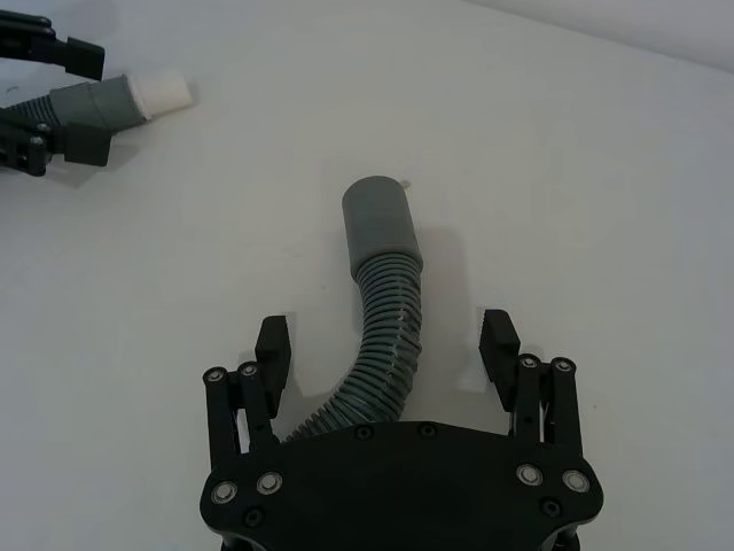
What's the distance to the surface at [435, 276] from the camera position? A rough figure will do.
195 mm.
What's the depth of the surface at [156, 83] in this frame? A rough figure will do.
242 mm.
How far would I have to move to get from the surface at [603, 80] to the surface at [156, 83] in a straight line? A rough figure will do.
243 mm.
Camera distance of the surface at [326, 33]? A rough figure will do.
277 mm.
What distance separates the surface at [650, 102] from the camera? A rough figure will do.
234 mm.
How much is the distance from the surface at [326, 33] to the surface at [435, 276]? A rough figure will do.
179 mm.
